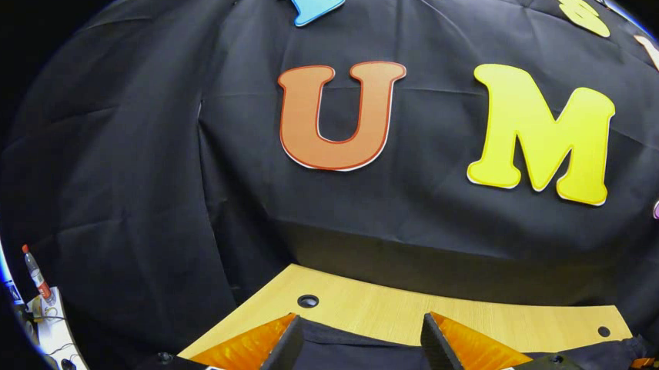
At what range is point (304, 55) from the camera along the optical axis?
1.968 ft

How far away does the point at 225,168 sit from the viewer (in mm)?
709

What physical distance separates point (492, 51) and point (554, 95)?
0.560 ft

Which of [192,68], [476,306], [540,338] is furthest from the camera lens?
[192,68]

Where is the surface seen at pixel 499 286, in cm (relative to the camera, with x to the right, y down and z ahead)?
(41.0, 27.2, 44.6)

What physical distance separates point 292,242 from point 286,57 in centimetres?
61.3

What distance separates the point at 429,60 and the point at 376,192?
36.9 cm

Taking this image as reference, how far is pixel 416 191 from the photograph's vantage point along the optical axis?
498 mm

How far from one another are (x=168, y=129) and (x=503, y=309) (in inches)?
43.92

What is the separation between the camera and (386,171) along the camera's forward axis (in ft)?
1.726

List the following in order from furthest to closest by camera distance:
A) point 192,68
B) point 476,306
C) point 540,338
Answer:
point 192,68 → point 476,306 → point 540,338

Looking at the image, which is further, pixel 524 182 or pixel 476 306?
pixel 476 306

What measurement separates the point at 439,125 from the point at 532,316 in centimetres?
60.1

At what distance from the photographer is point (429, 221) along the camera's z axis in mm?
490

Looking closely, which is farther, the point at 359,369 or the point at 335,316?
the point at 335,316

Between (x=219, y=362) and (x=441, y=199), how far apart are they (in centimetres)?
49.5

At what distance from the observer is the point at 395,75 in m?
0.496

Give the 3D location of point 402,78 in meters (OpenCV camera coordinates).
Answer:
(0.149, -0.276, 0.489)

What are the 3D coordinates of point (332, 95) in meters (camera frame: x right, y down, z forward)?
(0.001, -0.252, 0.571)

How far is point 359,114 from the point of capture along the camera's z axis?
542 mm

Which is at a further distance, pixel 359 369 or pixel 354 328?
pixel 354 328

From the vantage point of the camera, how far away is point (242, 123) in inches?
25.95

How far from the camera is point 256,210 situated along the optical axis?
2.313ft
